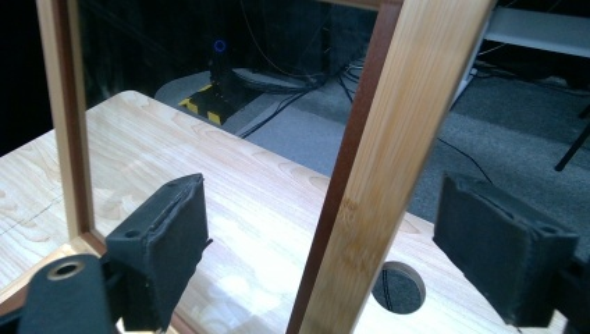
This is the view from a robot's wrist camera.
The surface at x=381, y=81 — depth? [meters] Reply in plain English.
In this image, the depth of the surface at x=381, y=81 is roughly 0.08 m.
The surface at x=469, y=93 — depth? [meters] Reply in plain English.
In this image, the depth of the surface at x=469, y=93 is roughly 1.57 m.
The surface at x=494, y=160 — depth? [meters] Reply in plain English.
In this image, the depth of the surface at x=494, y=160 is roughly 1.24 m.
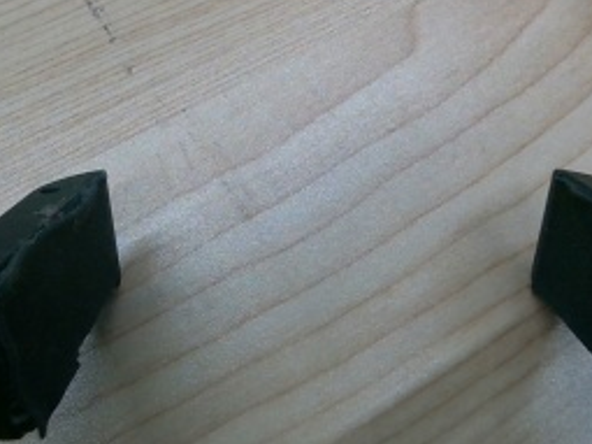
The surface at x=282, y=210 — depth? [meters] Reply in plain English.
In this image, the depth of the surface at x=282, y=210 is roughly 0.11 m.
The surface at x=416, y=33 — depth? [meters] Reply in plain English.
In this image, the depth of the surface at x=416, y=33 is roughly 0.12 m.
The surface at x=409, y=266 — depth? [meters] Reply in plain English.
In this image, the depth of the surface at x=409, y=266 is roughly 0.10 m.
